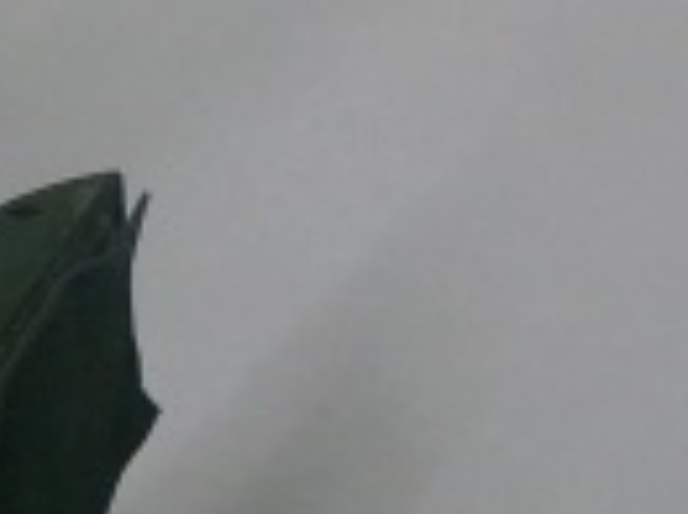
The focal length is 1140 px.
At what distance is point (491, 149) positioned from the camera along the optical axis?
7.45 inches

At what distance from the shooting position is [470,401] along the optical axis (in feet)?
0.535

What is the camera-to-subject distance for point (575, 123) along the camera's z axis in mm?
196

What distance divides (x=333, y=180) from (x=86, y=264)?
0.091m

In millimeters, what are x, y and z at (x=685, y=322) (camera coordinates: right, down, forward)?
(53, 10, 178)

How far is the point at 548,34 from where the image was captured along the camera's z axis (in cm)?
20.7

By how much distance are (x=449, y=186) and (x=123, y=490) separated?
71 millimetres

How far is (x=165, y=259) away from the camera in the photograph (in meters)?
0.166

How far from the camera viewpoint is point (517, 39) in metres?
0.204

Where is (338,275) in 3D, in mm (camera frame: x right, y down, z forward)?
(-1, 3, 170)

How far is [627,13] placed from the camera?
0.702 ft

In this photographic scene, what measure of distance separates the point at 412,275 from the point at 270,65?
0.045 meters

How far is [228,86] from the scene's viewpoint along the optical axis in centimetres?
18.6

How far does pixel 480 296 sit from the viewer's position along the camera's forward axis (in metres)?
0.173

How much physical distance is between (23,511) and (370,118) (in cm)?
12.2

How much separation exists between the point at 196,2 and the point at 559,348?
0.277ft

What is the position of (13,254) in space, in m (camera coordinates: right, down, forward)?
(-0.025, 0.000, 0.087)
